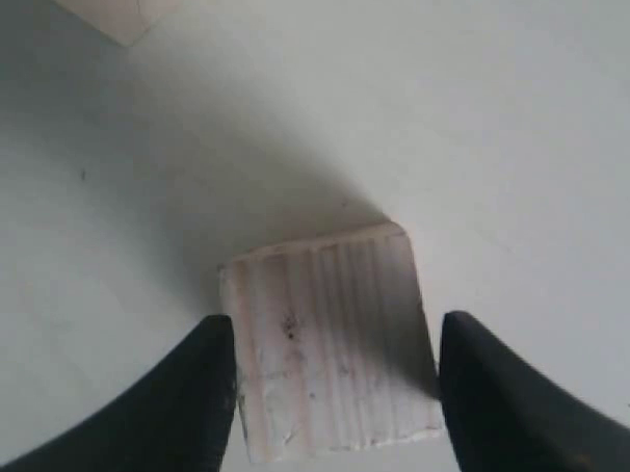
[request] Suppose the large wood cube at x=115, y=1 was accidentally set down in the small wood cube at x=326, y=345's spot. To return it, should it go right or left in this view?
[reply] Left
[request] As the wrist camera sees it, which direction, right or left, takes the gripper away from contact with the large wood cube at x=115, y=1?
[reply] Right
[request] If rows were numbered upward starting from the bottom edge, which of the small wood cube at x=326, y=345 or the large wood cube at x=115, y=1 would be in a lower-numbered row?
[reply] The small wood cube
